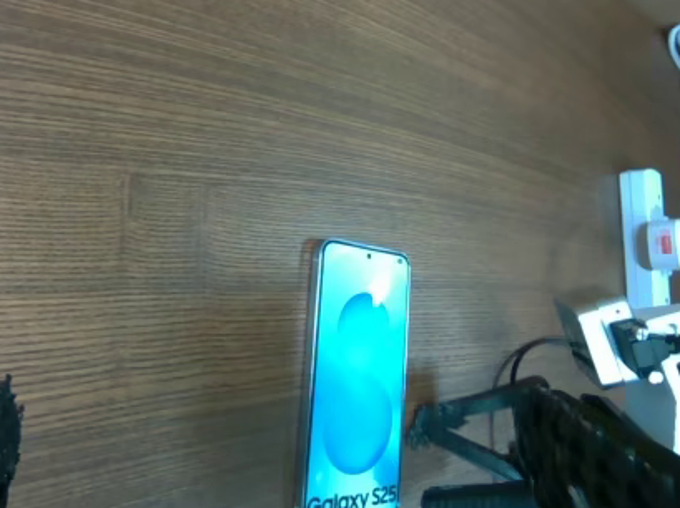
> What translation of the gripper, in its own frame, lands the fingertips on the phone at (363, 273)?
right by 4.6 centimetres / down by 8.2 centimetres / forward by 18.2 centimetres
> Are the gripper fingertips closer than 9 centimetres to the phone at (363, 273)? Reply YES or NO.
NO
